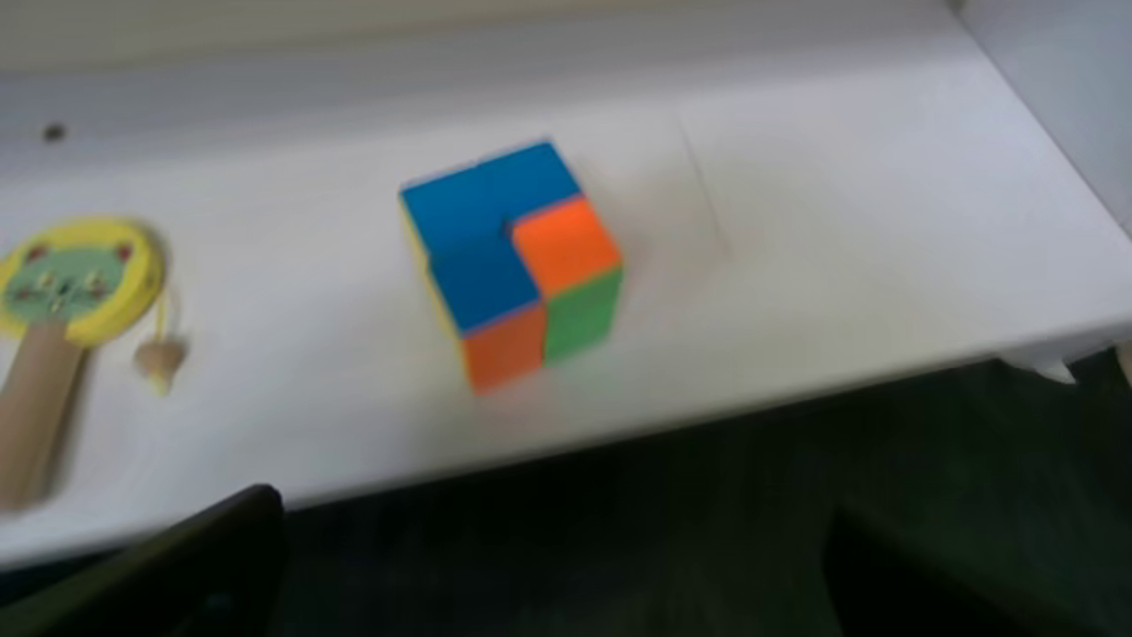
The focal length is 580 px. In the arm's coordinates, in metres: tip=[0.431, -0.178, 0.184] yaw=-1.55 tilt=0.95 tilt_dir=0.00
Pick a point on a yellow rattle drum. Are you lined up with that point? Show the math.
Yellow rattle drum: pixel (66, 310)
Going straight down, the gripper lands at: (549, 565)
Offset right in the picture ~ -0.171 m
Offset up in the picture ~ 0.071 m
Picture right, in the arm's axes = (cos(yaw), sin(yaw)) = (cos(-1.55), sin(-1.55)) = (0.021, -1.000)
Picture up, in the arm's axes = (-sin(yaw), cos(yaw)) = (1.000, 0.021)
Move = offset right * picture right + offset up * picture up = -0.171 * (0.021, -1.000) + 0.071 * (1.000, 0.021) = (0.067, 0.172) m
Target = tip + move = (0.431, -0.178) + (0.067, 0.172) = (0.498, -0.006) m
Distance to move = sqrt(0.067**2 + 0.172**2) = 0.185 m
Lined up (within 0.02 m)? 0.185 >= 0.02, so no
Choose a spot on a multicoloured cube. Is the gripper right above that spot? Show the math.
Multicoloured cube: pixel (513, 257)
Going straight down, the gripper lands at: (549, 565)
Offset right in the picture ~ -0.015 m
Offset up in the picture ~ 0.075 m
Picture right, in the arm's axes = (cos(yaw), sin(yaw)) = (cos(-1.55), sin(-1.55)) = (0.021, -1.000)
Picture up, in the arm's axes = (-sin(yaw), cos(yaw)) = (1.000, 0.021)
Move = offset right * picture right + offset up * picture up = -0.015 * (0.021, -1.000) + 0.075 * (1.000, 0.021) = (0.075, 0.017) m
Target = tip + move = (0.431, -0.178) + (0.075, 0.017) = (0.506, -0.161) m
Distance to move = sqrt(0.075**2 + 0.017**2) = 0.077 m
Lined up (within 0.02 m)? 0.077 >= 0.02, so no
